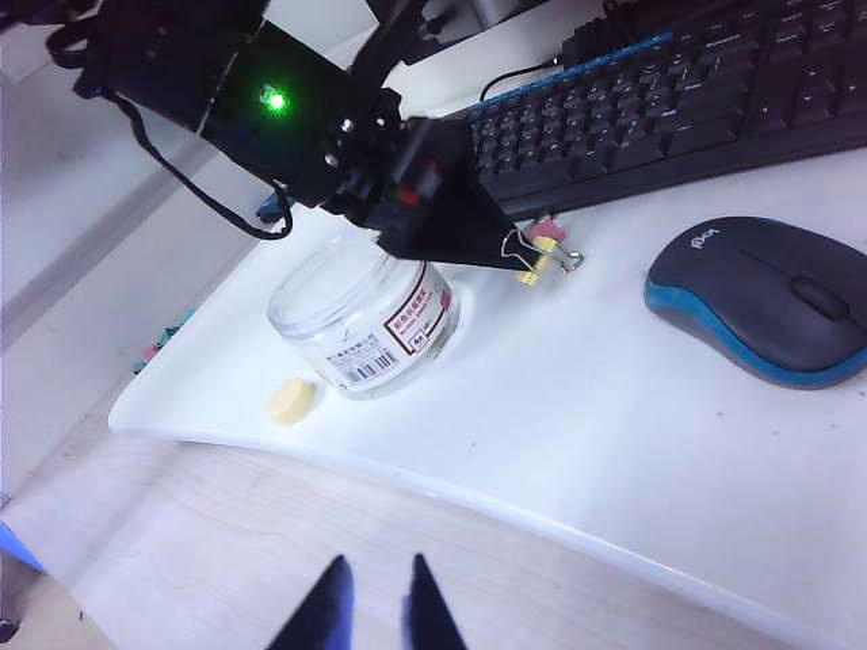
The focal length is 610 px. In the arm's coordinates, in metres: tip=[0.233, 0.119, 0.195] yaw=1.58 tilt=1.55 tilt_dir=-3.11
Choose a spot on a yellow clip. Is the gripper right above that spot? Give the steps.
Yellow clip: pixel (539, 243)
Spot straight below the gripper: below the picture
Gap right in the picture ≈ 0.017 m
Gap up in the picture ≈ 0.243 m
Picture right, in the arm's axes = (cos(yaw), sin(yaw)) = (cos(1.58), sin(1.58)) = (-0.009, 1.000)
Picture up, in the arm's axes = (-sin(yaw), cos(yaw)) = (-1.000, -0.009)
Move = gap right * picture right + gap up * picture up = 0.017 * (-0.009, 1.000) + 0.243 * (-1.000, -0.009) = (-0.243, 0.015) m
Target = tip + move = (0.233, 0.119) + (-0.243, 0.015) = (-0.010, 0.134) m
Length of the move = sqrt((-0.243)^2 + 0.015^2) = 0.243 m
Lined up (within 0.02 m)? 0.243 >= 0.02, so no
